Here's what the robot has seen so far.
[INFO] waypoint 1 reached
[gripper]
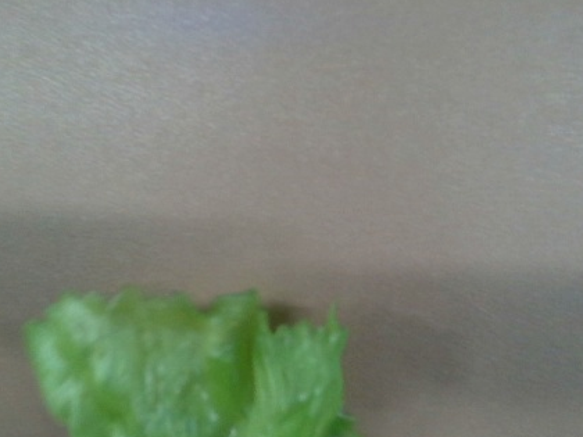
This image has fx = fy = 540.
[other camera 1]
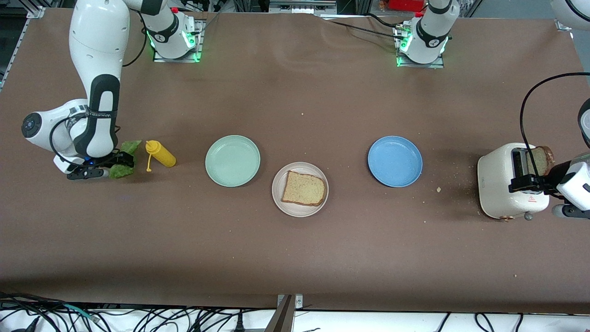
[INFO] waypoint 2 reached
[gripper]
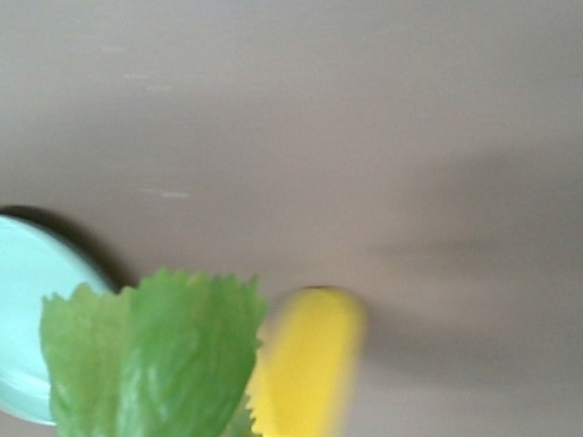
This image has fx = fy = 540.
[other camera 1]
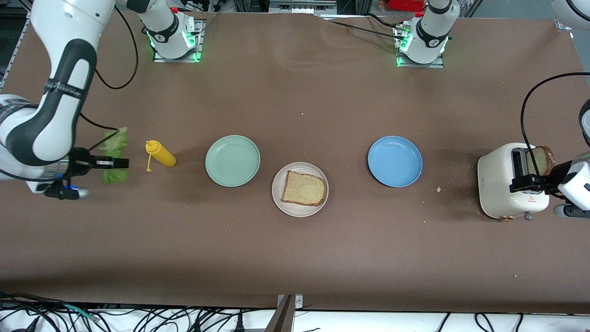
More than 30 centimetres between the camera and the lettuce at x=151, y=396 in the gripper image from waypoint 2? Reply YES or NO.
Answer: NO
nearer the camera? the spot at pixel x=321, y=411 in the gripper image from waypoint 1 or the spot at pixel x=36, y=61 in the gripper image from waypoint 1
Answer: That's the spot at pixel x=321, y=411 in the gripper image from waypoint 1.
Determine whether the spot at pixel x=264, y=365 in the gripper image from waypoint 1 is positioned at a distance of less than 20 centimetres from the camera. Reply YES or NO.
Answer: YES
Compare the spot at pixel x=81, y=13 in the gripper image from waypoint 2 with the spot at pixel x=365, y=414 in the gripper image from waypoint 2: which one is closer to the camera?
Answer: Closer: the spot at pixel x=81, y=13 in the gripper image from waypoint 2
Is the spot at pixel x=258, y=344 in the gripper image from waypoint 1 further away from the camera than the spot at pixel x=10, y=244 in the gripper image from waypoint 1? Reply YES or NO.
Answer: NO
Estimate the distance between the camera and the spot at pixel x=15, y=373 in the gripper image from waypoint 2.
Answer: 45.8 centimetres from the camera.
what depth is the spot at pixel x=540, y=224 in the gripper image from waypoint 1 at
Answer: Maybe 13.2 centimetres.
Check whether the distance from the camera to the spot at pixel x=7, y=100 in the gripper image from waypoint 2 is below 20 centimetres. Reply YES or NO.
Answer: NO
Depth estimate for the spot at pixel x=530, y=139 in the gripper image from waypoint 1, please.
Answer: It's roughly 13.2 centimetres from the lens.
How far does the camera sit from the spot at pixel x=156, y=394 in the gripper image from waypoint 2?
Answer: Somewhere near 10.4 centimetres.
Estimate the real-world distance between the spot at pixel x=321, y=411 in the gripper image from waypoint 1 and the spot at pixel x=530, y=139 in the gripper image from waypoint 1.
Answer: Around 8.1 centimetres.
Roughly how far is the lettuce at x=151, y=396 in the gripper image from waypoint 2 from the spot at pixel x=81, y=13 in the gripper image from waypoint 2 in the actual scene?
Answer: roughly 28.8 centimetres
